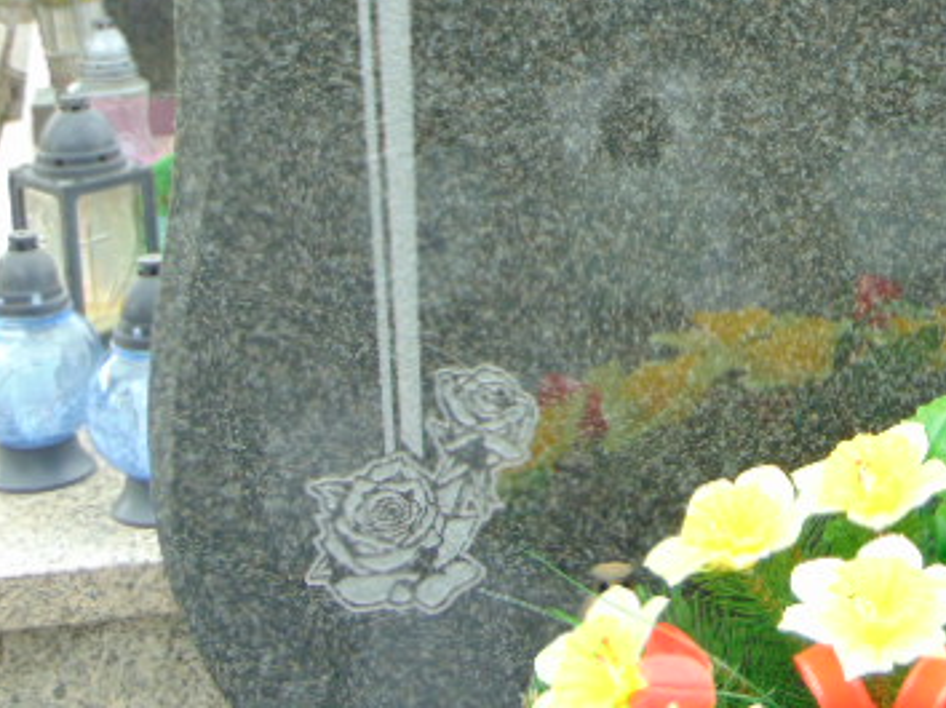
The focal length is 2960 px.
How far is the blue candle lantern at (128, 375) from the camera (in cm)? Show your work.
Edge pixels: (144, 256), (140, 527)
Actual size ≈ 21.1 cm
Apparent size = √((144 - 140)² + (527 - 256)²) = 271 px
Depth = focal length × actual size / apparent size = 2960 × 21.1 / 271 = 230.5 cm
